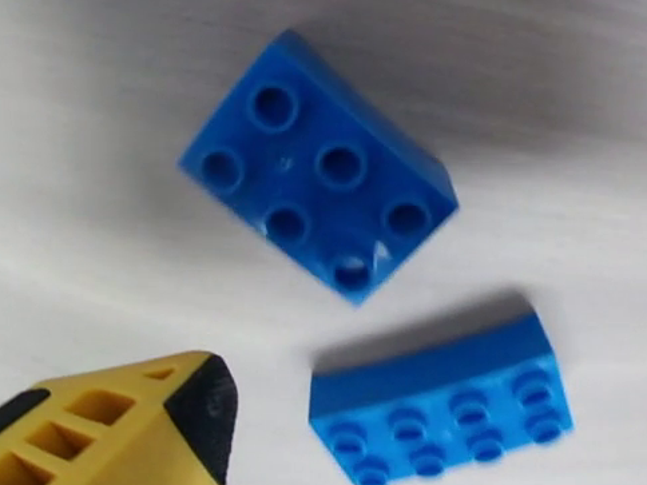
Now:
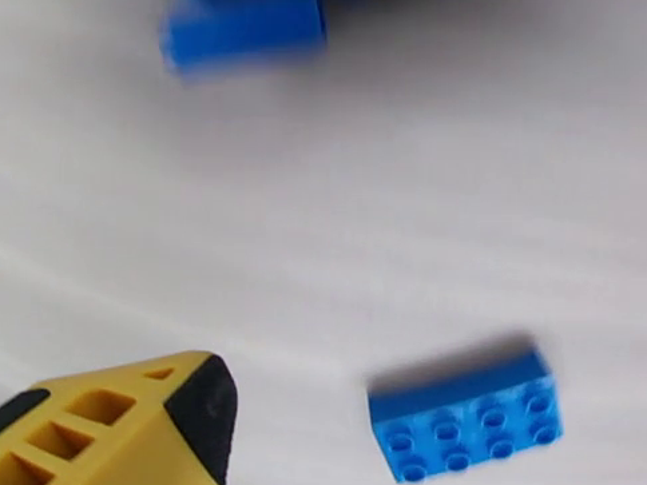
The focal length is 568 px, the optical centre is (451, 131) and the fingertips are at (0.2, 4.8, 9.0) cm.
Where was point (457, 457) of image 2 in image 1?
[428, 460]
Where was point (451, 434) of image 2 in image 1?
[415, 434]
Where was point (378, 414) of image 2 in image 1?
[319, 406]
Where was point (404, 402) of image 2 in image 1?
[355, 388]
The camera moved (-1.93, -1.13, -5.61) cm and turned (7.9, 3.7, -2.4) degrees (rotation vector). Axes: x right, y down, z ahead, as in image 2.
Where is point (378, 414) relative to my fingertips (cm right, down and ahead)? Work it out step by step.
Match in image 1: (319, 406)
Lens distortion: small
With the camera's turn undone = (319, 406) rotated by (-7.9, -3.7, 2.4) degrees = (253, 509)
Shift in x = 253 - 378 = -125 px
Pixels from centre = 253 - 451 = -198 px
Depth = (focal length * move right - pixels from centre * move ahead) / shift = (568 * (-1.93) - (-198) * (-5.61)) / (-125) = (-1096.24 - 1110.78) / (-125) = -2207.02 / (-125) = 17.7 cm
Right of the camera ≈ -2.5 cm
Down from the camera ≈ 9.9 cm
From the fingertips = (right, down, depth) - fingertips = (-2.5, 9.9, 17.7) - (0.2, 4.8, 9.0) = (-2.7, 5.1, 8.7) cm
If I closed now, would that point be between the fingertips? no
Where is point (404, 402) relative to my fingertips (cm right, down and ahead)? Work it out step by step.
Match in image 1: (355, 388)
Lens distortion: small
With the camera's turn undone = (355, 388) rotated by (-7.9, -3.7, 2.4) degrees = (294, 488)
Shift in x = 294 - 404 = -110 px
Pixels from centre = 294 - 451 = -157 px
Depth = (focal length * move right - pixels from centre * move ahead) / shift = (568 * (-1.93) - (-157) * (-5.61)) / (-110) = (-1096.24 - 880.77) / (-110) = -1977.01 / (-110) = 18.0 cm
Right of the camera ≈ -1.7 cm
Down from the camera ≈ 9.5 cm
From the fingertips = (right, down, depth) - fingertips = (-1.7, 9.5, 18.0) - (0.2, 4.8, 9.0) = (-1.9, 4.7, 9.0) cm
If I closed now, would that point be between the fingertips? no
